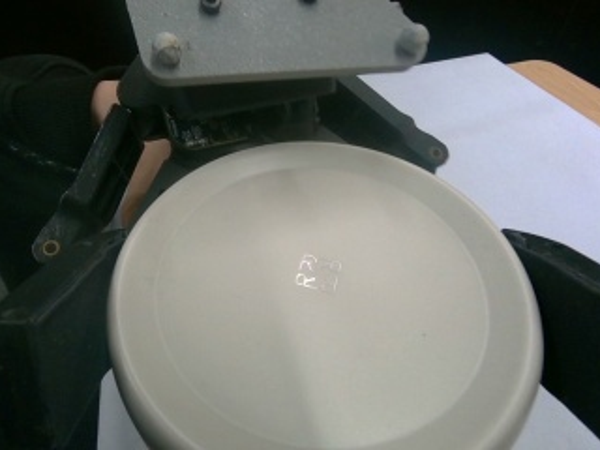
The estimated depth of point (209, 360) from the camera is 6.6cm.
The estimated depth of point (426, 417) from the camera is 6.3cm.
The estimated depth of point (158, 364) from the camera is 6.4cm.
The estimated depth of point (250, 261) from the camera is 7.8cm.
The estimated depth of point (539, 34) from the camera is 106.8cm.
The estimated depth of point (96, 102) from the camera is 21.4cm.
